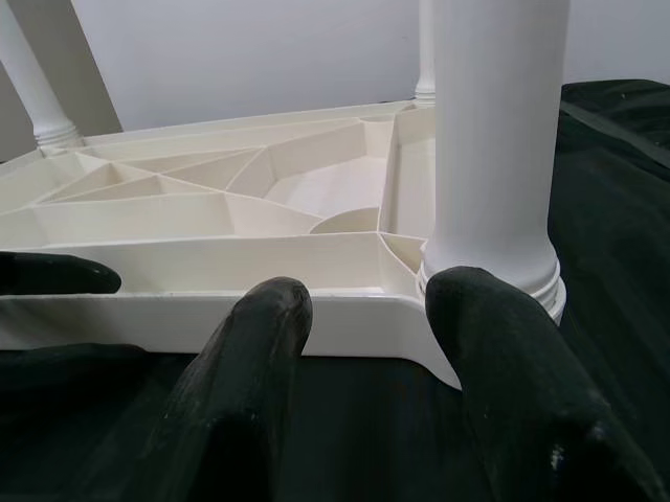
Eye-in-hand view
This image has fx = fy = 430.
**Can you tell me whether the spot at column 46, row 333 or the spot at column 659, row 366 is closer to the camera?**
spot at column 659, row 366

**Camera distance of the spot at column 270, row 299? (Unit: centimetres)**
8.0

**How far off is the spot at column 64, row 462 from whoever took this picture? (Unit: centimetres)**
16.5

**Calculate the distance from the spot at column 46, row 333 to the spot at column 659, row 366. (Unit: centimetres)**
27.1

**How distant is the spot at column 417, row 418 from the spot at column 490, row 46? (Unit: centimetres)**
12.6

